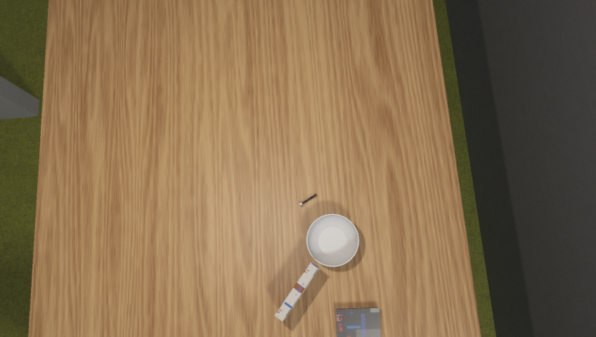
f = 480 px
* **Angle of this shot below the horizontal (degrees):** 76
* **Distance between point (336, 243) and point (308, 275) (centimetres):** 9.5
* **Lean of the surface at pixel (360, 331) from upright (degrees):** 82
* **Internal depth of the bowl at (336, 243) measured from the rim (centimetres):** 3.6
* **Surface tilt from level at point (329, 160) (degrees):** 0
